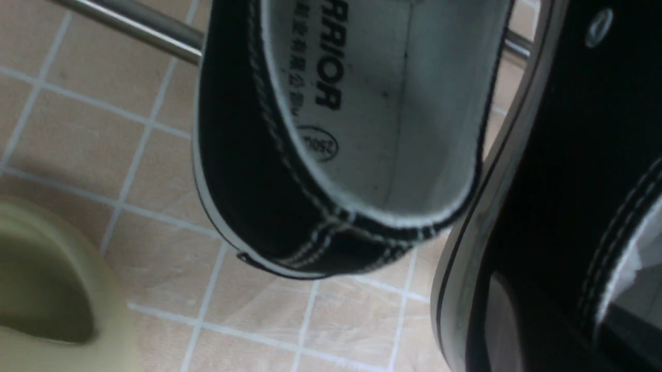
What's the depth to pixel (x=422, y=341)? ~245mm.
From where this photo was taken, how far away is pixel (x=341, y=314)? ~233mm.
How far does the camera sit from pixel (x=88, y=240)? ~192mm.
